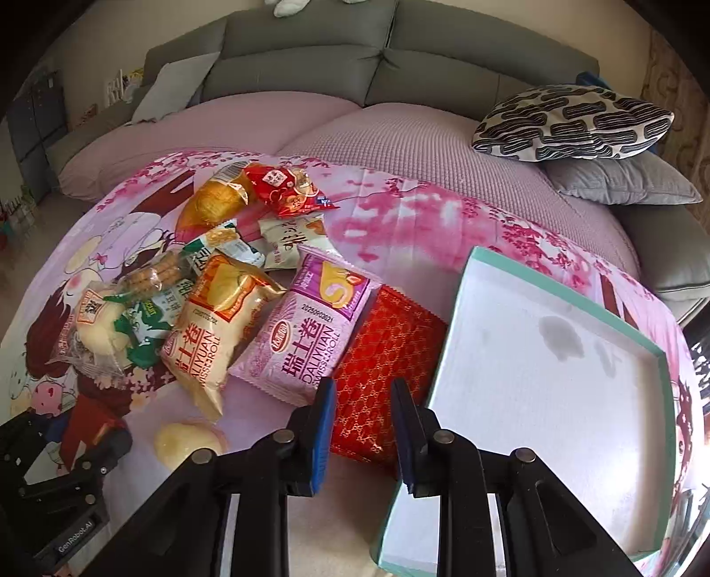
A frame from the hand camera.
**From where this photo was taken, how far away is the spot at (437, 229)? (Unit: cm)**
I'd say 26.3 centimeters.

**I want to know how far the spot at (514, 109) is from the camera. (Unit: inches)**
13.7 inches or so.

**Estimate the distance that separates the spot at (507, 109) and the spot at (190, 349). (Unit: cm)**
Close to 61.1 centimeters.

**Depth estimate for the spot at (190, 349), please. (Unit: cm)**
The spot at (190, 349) sits about 13.1 centimeters away.

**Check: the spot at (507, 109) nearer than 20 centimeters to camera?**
No

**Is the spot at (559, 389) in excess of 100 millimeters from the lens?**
Yes

